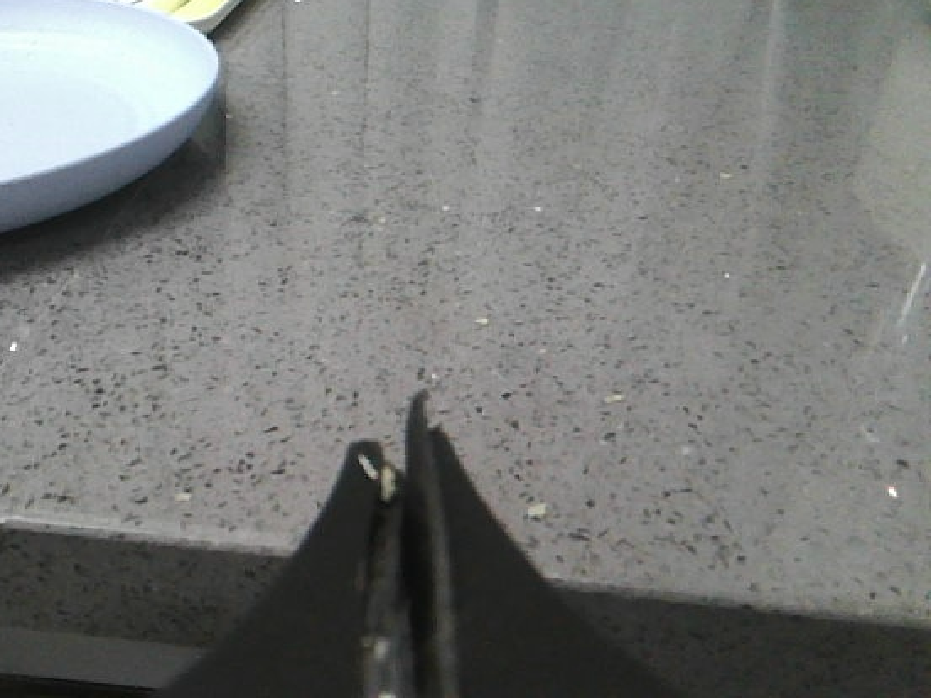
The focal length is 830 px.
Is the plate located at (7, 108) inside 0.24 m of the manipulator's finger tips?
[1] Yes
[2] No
[2]
